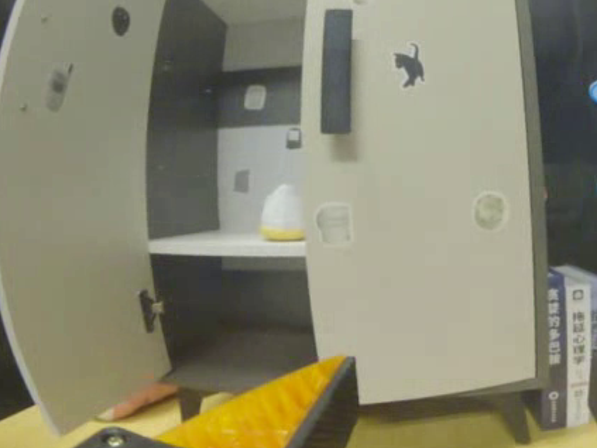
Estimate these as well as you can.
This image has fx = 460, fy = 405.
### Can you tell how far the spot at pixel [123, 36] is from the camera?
48.1cm

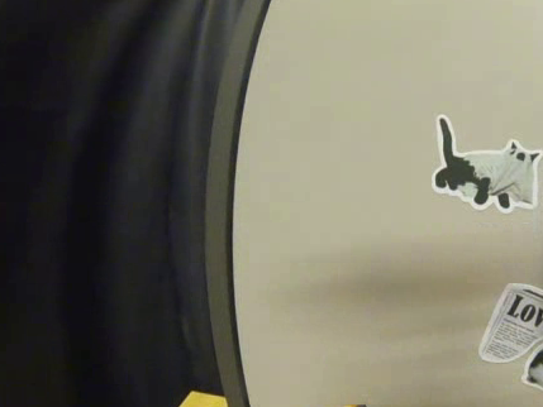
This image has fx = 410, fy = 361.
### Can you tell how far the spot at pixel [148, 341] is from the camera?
67.4cm

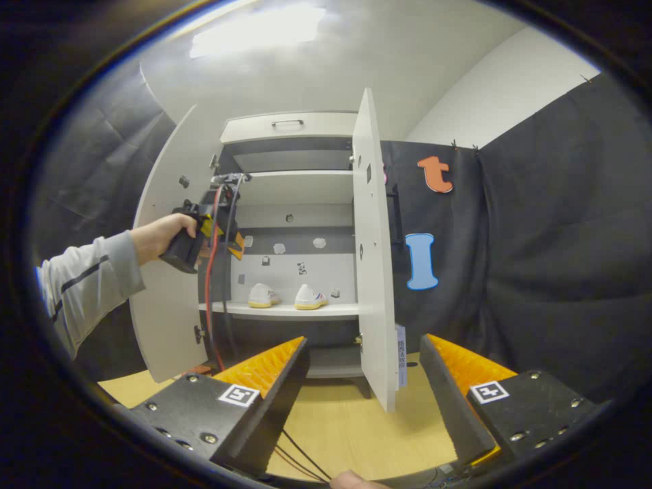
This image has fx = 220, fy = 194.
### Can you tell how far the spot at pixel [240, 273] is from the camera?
84.7cm

